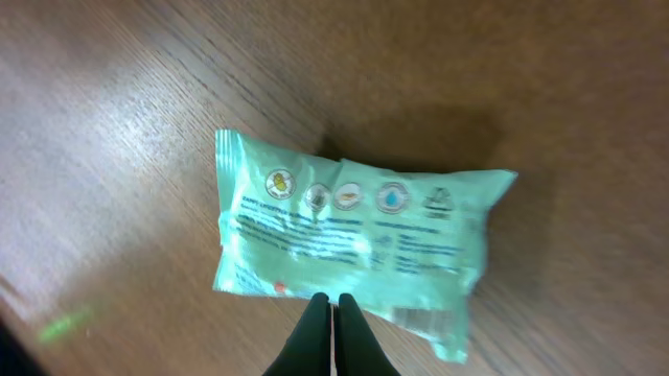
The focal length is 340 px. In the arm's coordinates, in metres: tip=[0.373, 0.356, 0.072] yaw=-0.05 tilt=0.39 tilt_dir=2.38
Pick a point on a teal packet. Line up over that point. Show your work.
Teal packet: at (338, 228)
Spot straight below the gripper: (364, 255)
Error right in the image ≈ -0.011 m
Error up in the image ≈ 0.011 m
Image right, in the arm's axes = (cos(yaw), sin(yaw)) = (cos(-0.05), sin(-0.05)) = (0.999, -0.050)
Image up, in the arm's axes = (-sin(yaw), cos(yaw)) = (0.050, 0.999)
Move = error right × image right + error up × image up = -0.011 × (0.999, -0.050) + 0.011 × (0.050, 0.999) = (-0.010, 0.012) m
Target = tip + move = (0.373, 0.356) + (-0.010, 0.012) = (0.363, 0.368) m
Distance to move = √((-0.010)² + 0.012²) = 0.016 m
Lined up to begin with (within 0.02 m)? 0.016 < 0.02, so yes
